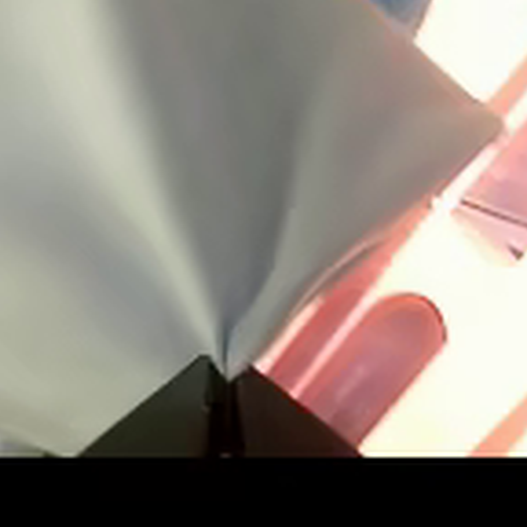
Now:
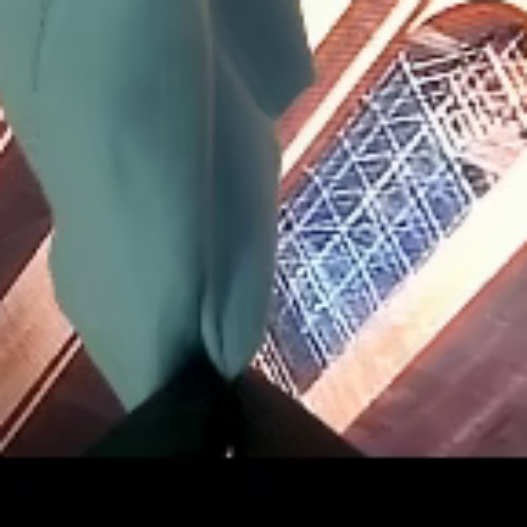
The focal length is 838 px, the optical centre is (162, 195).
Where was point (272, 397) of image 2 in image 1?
on the gripper
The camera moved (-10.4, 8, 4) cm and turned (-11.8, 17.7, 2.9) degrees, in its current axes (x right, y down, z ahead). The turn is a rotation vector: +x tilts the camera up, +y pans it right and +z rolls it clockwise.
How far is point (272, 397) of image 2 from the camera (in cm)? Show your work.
In image 1: it moves with the camera, so can't triangulate
Depth ≈ 14.0 cm
